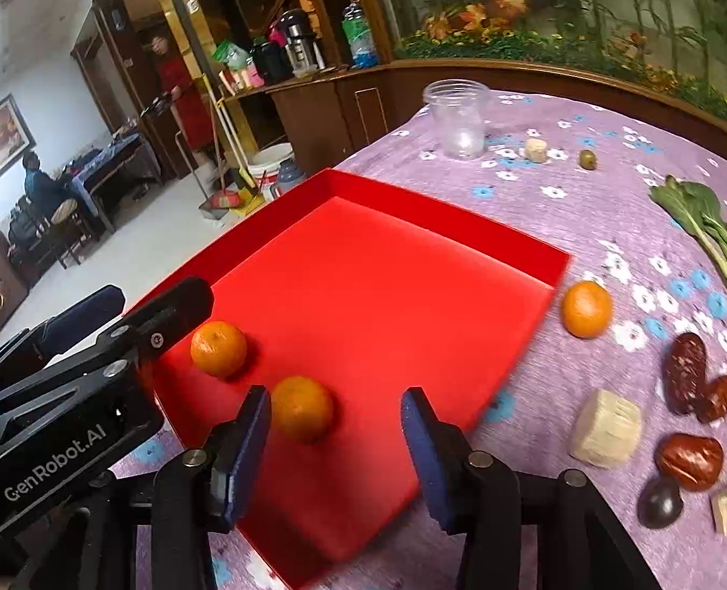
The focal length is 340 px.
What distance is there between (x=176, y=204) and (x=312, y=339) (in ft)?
9.692

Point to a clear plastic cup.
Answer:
[458, 116]

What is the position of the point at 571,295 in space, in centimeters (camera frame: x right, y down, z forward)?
(12.5, -0.1, 17.2)

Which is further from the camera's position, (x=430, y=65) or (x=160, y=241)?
(x=160, y=241)

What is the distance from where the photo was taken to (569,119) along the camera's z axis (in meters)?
0.405

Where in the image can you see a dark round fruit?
(659, 502)

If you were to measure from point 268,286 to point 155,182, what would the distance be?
400.8 cm

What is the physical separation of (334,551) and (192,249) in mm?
2115

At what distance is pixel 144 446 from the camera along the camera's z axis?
0.175 metres

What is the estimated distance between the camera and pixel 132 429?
5.9cm

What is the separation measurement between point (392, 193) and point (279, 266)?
11.2 centimetres

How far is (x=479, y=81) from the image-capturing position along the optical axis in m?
1.030

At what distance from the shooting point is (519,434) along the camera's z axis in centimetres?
14.8

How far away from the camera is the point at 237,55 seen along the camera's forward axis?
1386 millimetres

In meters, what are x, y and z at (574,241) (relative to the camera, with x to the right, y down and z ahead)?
(0.175, -0.045, 0.233)

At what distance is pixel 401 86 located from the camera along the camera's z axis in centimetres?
122.6

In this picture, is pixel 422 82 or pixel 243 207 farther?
pixel 243 207

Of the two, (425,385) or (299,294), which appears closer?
(425,385)

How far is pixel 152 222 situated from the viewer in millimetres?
2443
